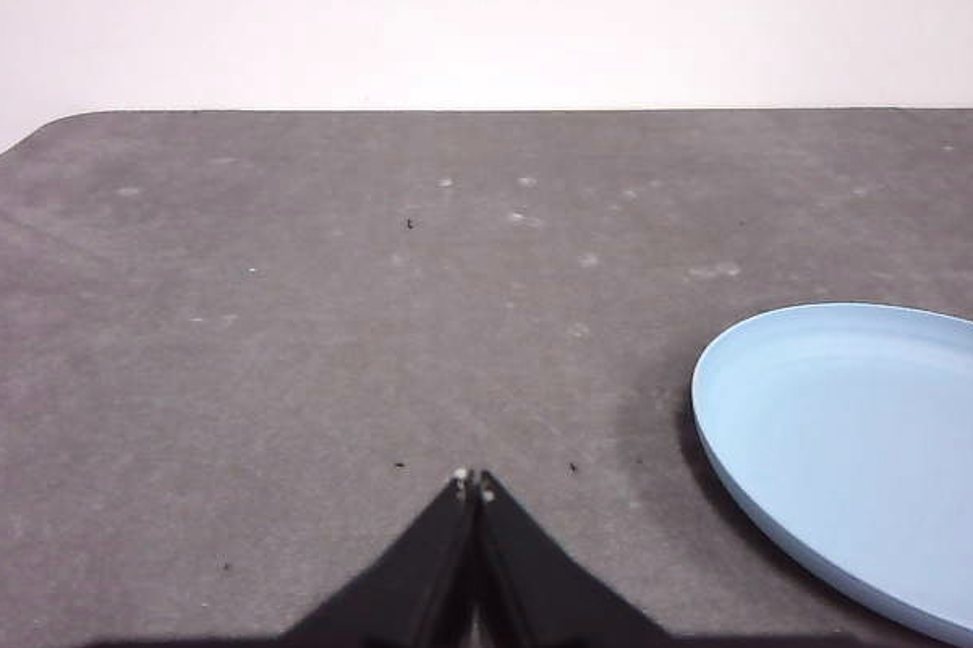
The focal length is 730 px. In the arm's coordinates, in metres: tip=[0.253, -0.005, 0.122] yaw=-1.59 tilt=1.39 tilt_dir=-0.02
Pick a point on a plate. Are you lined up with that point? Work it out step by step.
Plate: at (837, 410)
Going straight down, the gripper lands: below the picture
Gap right in the picture ≈ 0.172 m
Gap up in the picture ≈ 0.179 m
Picture right, in the arm's axes = (cos(yaw), sin(yaw)) = (cos(-1.59), sin(-1.59)) = (-0.019, -1.000)
Picture up, in the arm's axes = (-sin(yaw), cos(yaw)) = (1.000, -0.019)
Move = gap right · picture right + gap up · picture up = 0.172 · (-0.019, -1.000) + 0.179 · (1.000, -0.019) = (0.176, -0.175) m
Target = tip + move = (0.253, -0.005) + (0.176, -0.175) = (0.429, -0.180) m
Distance to move = √(0.176² + (-0.175)²) = 0.248 m
Lined up (within 0.02 m)? 0.248 ≥ 0.02, so no
